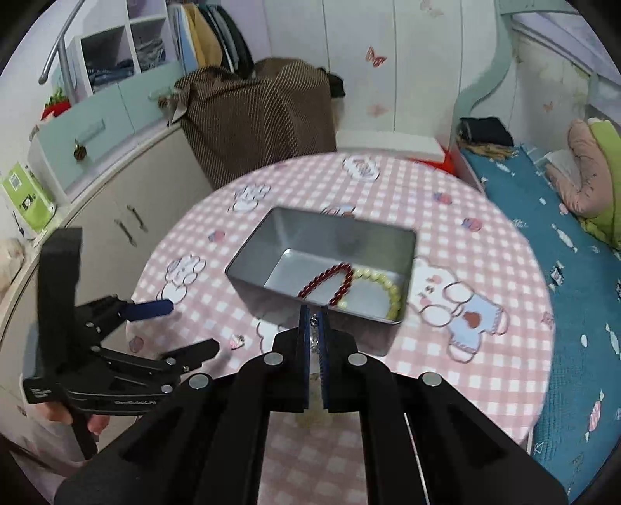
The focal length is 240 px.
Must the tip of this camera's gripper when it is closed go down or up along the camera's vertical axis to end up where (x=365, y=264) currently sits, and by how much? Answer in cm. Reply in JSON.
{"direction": "up", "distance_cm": 2.4}

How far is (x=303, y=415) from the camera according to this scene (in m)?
0.163

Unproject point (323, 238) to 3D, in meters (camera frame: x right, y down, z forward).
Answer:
(0.014, -0.015, 0.248)

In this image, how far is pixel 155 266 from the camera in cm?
30.4

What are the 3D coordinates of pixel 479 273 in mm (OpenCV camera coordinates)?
(197, 24, 228)

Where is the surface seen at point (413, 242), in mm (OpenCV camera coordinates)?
(89, -9, 194)

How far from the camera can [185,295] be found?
262 millimetres

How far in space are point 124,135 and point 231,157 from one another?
47.2 centimetres

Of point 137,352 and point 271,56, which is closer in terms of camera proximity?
point 137,352

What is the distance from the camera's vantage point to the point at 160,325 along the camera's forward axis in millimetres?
235

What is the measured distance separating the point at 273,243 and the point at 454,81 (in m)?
1.489

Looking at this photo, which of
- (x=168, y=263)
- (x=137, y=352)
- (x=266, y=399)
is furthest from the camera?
(x=168, y=263)

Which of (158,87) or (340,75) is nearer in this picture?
(158,87)

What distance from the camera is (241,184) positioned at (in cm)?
42.2

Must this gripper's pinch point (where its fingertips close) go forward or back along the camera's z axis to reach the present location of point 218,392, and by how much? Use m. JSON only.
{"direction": "back", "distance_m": 0.062}

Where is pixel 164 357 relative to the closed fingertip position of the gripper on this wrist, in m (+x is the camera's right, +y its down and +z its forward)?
(-0.101, 0.036, 0.002)

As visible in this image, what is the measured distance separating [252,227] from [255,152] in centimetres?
60.0

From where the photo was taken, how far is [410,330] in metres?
0.202

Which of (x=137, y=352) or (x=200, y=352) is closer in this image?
(x=200, y=352)

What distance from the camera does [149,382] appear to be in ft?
0.345

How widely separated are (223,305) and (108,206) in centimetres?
66.2

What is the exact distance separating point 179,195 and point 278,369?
3.287 ft

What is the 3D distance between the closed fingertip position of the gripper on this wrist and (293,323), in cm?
8.1

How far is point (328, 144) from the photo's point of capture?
107.1cm

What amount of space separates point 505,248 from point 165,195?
3.349 feet

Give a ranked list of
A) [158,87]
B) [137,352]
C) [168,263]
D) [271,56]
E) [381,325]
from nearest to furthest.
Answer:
[381,325]
[137,352]
[168,263]
[158,87]
[271,56]

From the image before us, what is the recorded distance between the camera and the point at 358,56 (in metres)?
1.012
